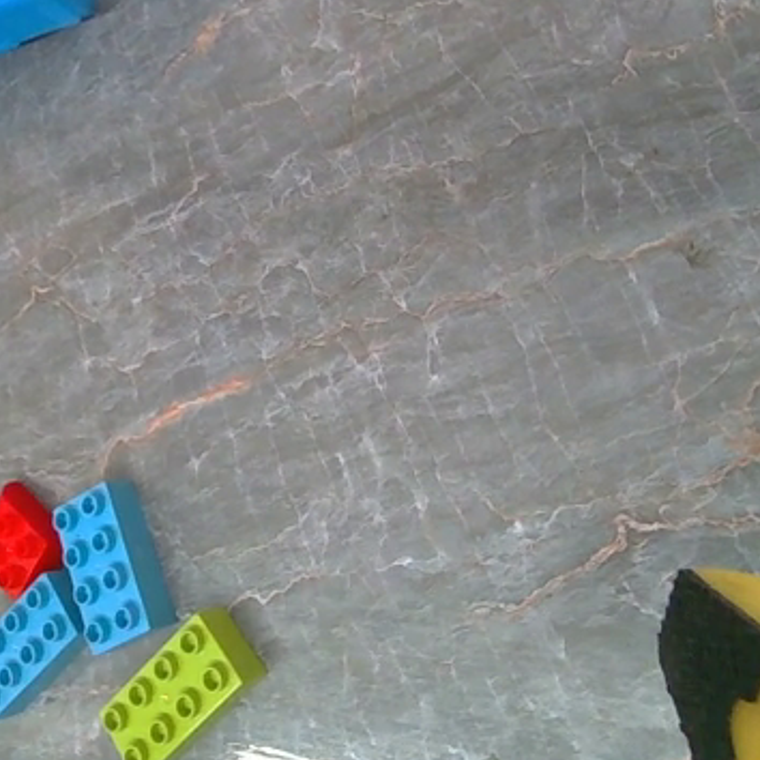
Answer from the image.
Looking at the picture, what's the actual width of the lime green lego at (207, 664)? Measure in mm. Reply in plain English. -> The true width of the lime green lego at (207, 664) is 30 millimetres.
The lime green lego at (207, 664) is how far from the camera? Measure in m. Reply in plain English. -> The lime green lego at (207, 664) sits 0.316 metres from the camera.
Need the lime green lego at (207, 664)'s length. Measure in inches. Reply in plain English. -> The physical length of the lime green lego at (207, 664) comes to roughly 2.7 inches.
